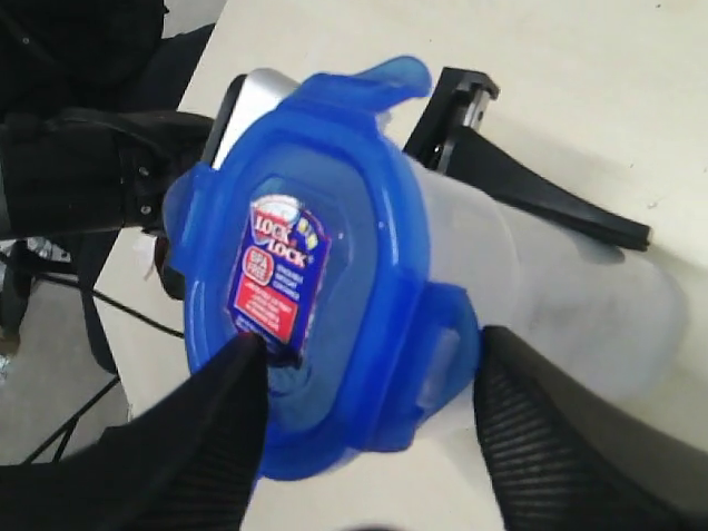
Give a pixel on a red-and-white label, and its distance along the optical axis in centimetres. (271, 272), 11.7 cm
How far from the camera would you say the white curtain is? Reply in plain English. I can't tell, because I don't see any white curtain.
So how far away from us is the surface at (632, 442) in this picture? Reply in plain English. Approximately 7.3 cm.
